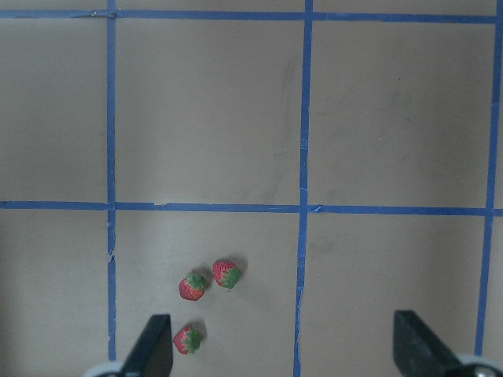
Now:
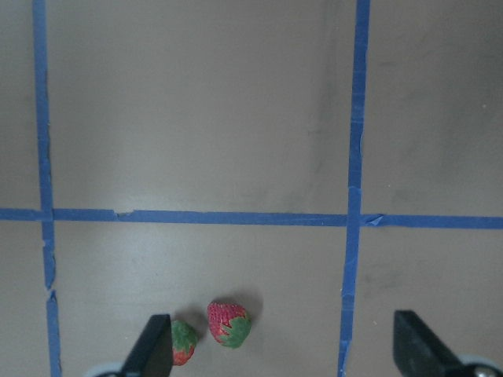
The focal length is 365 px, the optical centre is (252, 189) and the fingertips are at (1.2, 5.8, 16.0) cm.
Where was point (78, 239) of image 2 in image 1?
[131, 222]
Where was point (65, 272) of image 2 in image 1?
[121, 243]
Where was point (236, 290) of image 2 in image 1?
[230, 254]
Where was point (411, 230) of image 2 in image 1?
[339, 215]
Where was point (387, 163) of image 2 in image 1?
[322, 173]
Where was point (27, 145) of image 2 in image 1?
[100, 162]
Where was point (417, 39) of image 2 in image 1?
[338, 100]
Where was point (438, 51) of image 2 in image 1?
[351, 106]
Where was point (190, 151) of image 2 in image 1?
[203, 166]
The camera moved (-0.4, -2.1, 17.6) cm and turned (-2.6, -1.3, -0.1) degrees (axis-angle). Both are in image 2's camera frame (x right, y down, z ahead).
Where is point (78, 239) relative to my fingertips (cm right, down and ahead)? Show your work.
In image 1: (131, 222)
Lens distortion: small
Corrected for the turn = (131, 222) rotated by (2.6, 1.3, 0.1) degrees = (140, 205)
Shift in x = 140 − 78 = 62 px
Pixels from centre = 140 − 252 = -112 px
Depth = (focal length × move right − pixels from centre × move ahead) / shift = (365 × (-0.4) − (-112) × 17.6) / 62 = (-146 − (-1971.2)) / 62 = 1825.2 / 62 = 29.4 cm
Right of the camera = (x − centre x) × depth / focal length = (78 − 252) × 29.4 / 365 = -14.0 cm
Down from the camera = (y − centre y) × depth / focal length = (239 − 189) × 29.4 / 365 = 4.0 cm
Offset = (right, down, depth) − fingertips = (-14.0, 4.0, 29.4) − (1.2, 5.8, 16.0) = (-15.2, -1.8, 13.4) cm
Between the fingers? no
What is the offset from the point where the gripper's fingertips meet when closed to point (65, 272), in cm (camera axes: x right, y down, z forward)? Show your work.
In image 1: (121, 243)
Lens distortion: small
Corrected for the turn = (121, 243) rotated by (2.6, 1.3, 0.1) degrees = (131, 226)
Shift in x = 131 − 65 = 66 px
Pixels from centre = 131 − 252 = -121 px
Depth = (focal length × move right − pixels from centre × move ahead) / shift = (365 × (-0.4) − (-121) × 17.6) / 66 = (-146 − (-2129.6)) / 66 = 1983.6 / 66 = 30.1 cm
Right of the camera = (x − centre x) × depth / focal length = (65 − 252) × 30.1 / 365 = -15.4 cm
Down from the camera = (y − centre y) × depth / focal length = (272 − 189) × 30.1 / 365 = 6.8 cm
Offset = (right, down, depth) − fingertips = (-15.4, 6.8, 30.1) − (1.2, 5.8, 16.0) = (-16.6, 1.0, 14.1) cm
Between the fingers? no
